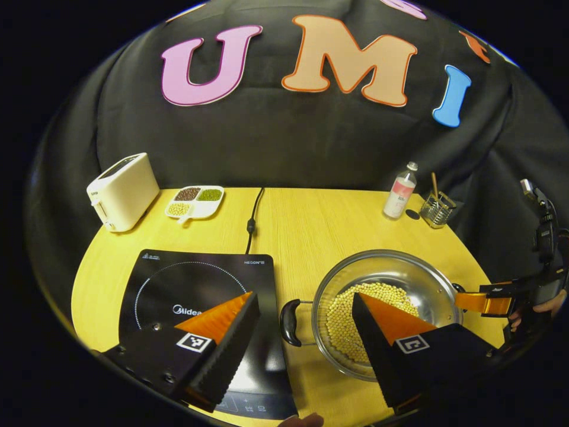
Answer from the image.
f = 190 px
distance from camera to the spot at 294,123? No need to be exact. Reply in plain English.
Somewhere near 437 mm.
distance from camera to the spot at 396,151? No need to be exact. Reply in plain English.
Somewhere near 497 mm.
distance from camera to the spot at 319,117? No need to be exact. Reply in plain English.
Somewhere near 423 mm.
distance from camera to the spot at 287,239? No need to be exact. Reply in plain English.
Somewhere near 418 mm.
